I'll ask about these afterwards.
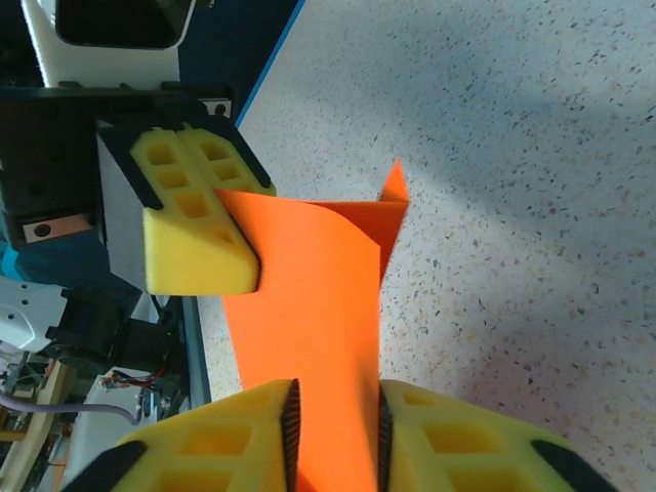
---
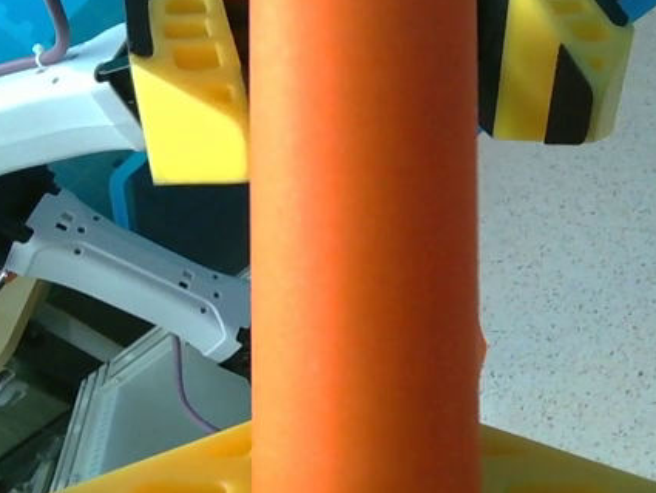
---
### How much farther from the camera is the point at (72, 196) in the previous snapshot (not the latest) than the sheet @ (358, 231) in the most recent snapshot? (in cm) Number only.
10.5

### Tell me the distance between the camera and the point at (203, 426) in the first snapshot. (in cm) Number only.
7.0

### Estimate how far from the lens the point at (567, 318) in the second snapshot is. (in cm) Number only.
50.0

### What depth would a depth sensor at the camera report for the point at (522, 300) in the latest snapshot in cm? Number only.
54.3

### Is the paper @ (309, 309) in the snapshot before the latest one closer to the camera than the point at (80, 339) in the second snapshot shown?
yes

